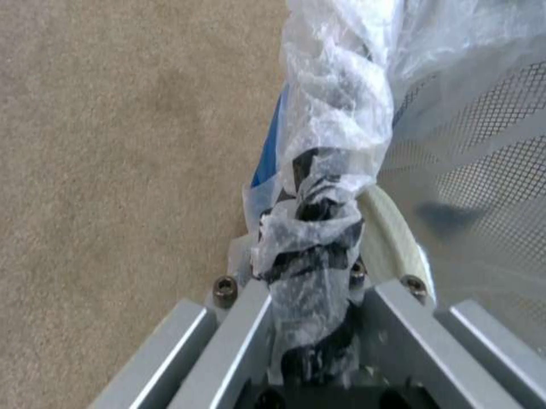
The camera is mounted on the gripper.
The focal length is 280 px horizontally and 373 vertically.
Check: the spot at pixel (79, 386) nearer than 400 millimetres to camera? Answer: Yes.
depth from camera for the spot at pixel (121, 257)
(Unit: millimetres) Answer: 320 millimetres.
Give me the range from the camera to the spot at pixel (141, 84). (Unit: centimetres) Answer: 37.2 centimetres.
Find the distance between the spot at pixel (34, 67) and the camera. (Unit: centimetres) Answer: 33.8 centimetres.
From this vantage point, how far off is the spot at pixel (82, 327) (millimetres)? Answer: 295 millimetres.
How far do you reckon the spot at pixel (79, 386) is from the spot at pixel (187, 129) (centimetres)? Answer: 25.4 centimetres.
